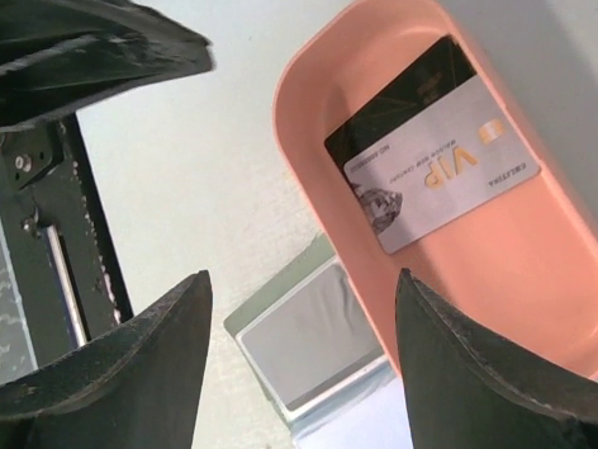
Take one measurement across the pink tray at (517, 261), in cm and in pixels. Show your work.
Real size ≈ 10.1 cm
Edge pixels: (344, 265), (543, 150)
Apparent size = √((543 − 344)² + (265 − 150)²) = 230 px
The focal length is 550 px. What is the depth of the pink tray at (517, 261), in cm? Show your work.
Distance = focal length × real size / apparent size = 550 × 10.1 / 230 = 24.2 cm
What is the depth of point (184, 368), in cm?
11.4
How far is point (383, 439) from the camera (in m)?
0.287
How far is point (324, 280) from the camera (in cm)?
29.9
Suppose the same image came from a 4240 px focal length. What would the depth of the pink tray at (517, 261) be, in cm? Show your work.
Distance = focal length × real size / apparent size = 4240 × 10.1 / 230 = 186.2 cm
